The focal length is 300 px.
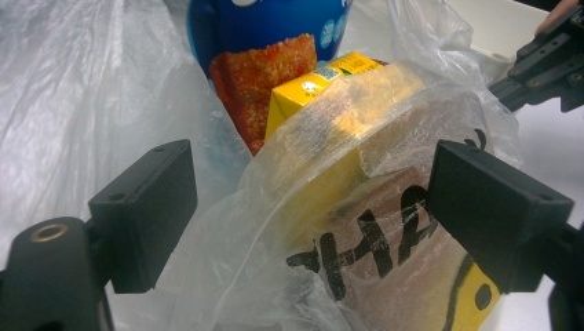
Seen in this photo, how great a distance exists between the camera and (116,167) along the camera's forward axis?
0.696 ft

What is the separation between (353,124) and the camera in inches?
4.00

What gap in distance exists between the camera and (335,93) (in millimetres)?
118

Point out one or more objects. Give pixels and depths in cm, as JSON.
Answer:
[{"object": "yellow carton", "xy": [322, 86], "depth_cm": 12.1}]

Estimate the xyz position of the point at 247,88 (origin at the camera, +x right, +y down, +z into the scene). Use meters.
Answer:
(-0.024, -0.041, 0.161)

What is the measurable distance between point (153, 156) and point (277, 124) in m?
0.044

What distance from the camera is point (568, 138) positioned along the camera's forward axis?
0.356m

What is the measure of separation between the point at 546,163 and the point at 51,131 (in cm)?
45.6

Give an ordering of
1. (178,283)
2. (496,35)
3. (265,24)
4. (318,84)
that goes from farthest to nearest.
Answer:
(496,35) > (178,283) > (265,24) > (318,84)

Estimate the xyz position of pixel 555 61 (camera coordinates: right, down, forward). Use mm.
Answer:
(204, -81, 230)

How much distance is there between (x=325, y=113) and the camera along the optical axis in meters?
0.106

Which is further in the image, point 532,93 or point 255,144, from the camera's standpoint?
point 532,93

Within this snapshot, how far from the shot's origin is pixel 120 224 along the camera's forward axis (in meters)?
0.065

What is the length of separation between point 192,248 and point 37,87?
21.1 centimetres

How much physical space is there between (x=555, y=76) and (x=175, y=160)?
275mm

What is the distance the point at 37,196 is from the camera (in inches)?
7.35

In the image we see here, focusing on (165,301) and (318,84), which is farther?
(165,301)

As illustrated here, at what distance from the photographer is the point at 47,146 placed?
21.3cm
